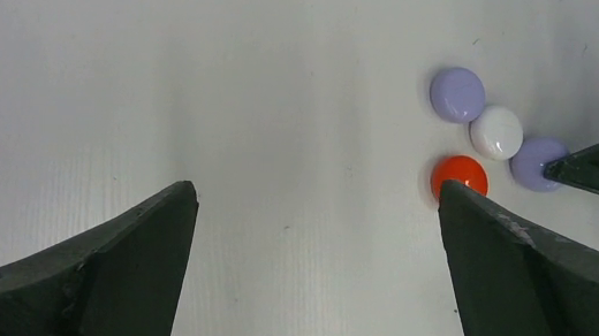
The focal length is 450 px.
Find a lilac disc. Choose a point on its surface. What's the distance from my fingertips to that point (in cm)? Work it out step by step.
Where the fingertips would meet: at (315, 190), depth: about 14.9 cm
Lilac disc: at (457, 90), depth: about 38.5 cm
Forward = object depth - fingertip depth = 38.5 - 14.9 = 23.6 cm
Right of the fingertips: about 11.8 cm
Down from the fingertips: about -5.5 cm
Total distance = sqrt(forward^2 + right^2 + down^2) = sqrt(23.6^2 + 11.8^2 + (-5.5)^2) = 27.0 cm
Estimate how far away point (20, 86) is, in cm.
29.1
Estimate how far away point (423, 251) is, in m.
0.371
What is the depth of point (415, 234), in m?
0.371
